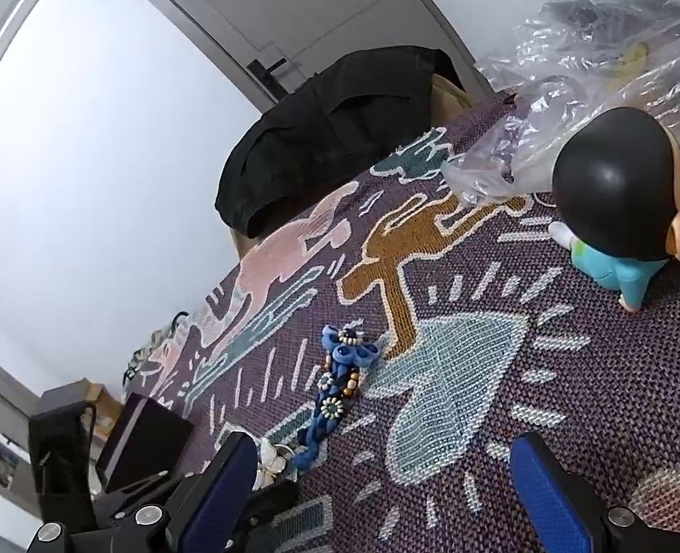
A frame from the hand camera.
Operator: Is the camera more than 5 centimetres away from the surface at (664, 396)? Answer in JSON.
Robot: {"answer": true}
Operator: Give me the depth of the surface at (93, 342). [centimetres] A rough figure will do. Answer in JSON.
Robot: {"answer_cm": 207}
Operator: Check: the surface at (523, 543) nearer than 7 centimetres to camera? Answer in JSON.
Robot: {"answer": false}
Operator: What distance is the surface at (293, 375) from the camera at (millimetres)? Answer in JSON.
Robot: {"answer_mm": 301}
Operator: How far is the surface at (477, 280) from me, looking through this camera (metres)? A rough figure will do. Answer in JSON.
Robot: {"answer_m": 0.23}
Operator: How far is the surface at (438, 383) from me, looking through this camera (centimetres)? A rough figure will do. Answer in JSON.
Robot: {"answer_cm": 20}
